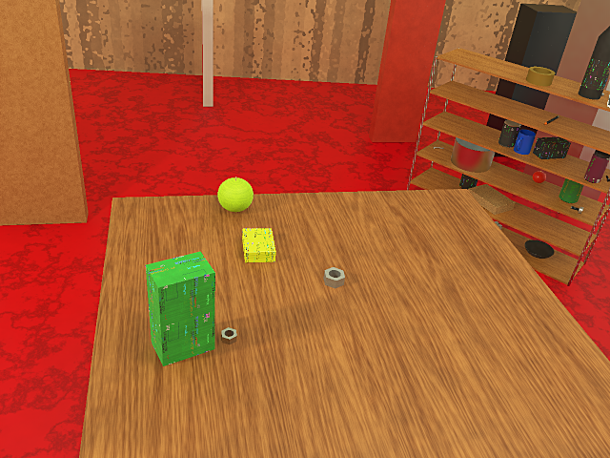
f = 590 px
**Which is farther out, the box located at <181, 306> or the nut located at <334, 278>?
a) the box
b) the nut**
b) the nut

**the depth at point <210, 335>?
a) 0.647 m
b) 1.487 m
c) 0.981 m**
c) 0.981 m

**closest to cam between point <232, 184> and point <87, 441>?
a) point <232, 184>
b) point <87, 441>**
b) point <87, 441>

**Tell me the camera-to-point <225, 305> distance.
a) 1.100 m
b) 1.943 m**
a) 1.100 m

